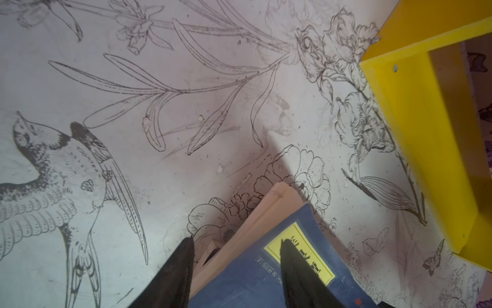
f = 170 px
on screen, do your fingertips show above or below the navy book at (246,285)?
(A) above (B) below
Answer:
A
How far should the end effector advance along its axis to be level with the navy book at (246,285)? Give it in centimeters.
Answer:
1.3 cm
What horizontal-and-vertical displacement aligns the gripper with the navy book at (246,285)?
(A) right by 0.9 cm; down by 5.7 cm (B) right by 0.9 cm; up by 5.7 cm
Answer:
A
